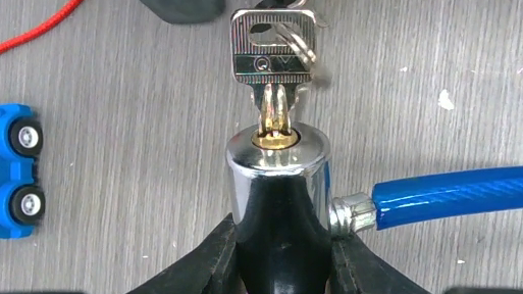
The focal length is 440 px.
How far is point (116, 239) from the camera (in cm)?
30.0
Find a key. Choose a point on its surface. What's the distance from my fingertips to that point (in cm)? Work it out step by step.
Where the fingertips would meet: at (282, 223), depth ≈ 14.9 cm
Key: at (274, 60), depth ≈ 9.3 cm
Forward = object depth − fingertip depth = 9.3 − 14.9 = -5.6 cm
Right of the fingertips ≈ 0.0 cm
Down from the fingertips ≈ -4.1 cm
Distance = √(forward² + right² + down²) = √((-5.6)² + 0.0² + (-4.1)²) = 6.9 cm
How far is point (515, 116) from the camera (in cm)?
21.7
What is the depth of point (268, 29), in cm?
9.1
